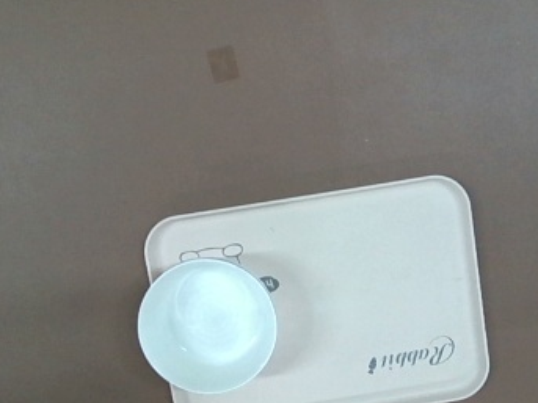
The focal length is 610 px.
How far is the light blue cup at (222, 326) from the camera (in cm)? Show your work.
Physical size ≈ 12.0 cm
Edges: (138, 326), (275, 326)
Apparent size = 275 − 138 = 137 px
Distance from the camera = focal length × physical size ÷ apparent size = 610 × 12.0 ÷ 137 = 53.4 cm
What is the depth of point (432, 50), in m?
0.555
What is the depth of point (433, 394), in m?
0.598
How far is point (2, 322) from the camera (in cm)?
57.4
